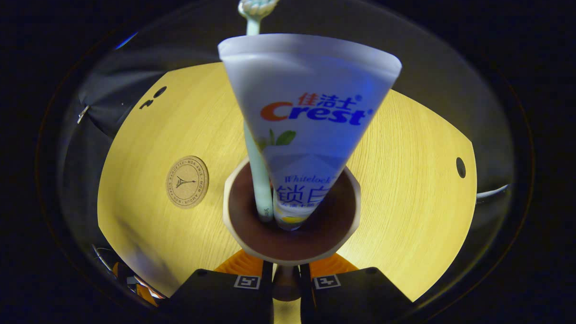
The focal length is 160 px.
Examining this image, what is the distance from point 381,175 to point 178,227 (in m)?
0.34

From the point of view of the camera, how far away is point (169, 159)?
0.22 meters

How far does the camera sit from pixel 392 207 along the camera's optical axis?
18.1cm

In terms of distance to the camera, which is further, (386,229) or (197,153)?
(197,153)

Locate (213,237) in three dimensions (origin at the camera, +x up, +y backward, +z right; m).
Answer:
(-0.123, -0.178, -0.107)

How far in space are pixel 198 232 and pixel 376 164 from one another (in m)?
0.30

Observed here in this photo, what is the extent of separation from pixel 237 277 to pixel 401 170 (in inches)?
10.29

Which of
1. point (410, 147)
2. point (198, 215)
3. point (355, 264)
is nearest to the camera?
point (355, 264)

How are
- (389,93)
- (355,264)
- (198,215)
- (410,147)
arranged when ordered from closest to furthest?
(355,264)
(198,215)
(410,147)
(389,93)

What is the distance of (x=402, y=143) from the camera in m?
0.21

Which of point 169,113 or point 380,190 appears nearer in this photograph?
point 380,190

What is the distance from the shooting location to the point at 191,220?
0.19m

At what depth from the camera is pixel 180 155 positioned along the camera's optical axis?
8.81 inches

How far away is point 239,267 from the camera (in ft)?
0.24

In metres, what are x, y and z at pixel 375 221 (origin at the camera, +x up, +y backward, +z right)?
(-0.095, -0.177, 0.125)

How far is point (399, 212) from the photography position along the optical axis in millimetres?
178

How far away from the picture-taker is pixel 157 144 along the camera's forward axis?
236 millimetres

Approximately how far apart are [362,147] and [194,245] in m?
0.32

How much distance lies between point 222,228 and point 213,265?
7.7cm

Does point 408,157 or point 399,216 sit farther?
point 408,157

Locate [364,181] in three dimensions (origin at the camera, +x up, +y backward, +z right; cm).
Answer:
(-3.0, -19.8, 10.9)

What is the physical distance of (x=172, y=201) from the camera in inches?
7.66

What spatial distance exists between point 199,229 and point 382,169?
295 mm
